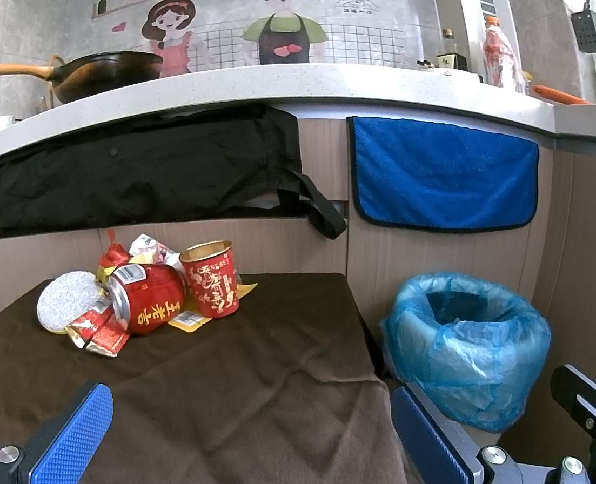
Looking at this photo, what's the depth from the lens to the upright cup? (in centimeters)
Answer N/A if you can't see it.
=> 37.9
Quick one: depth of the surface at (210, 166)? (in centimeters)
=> 49.6
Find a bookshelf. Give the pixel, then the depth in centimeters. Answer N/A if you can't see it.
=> N/A
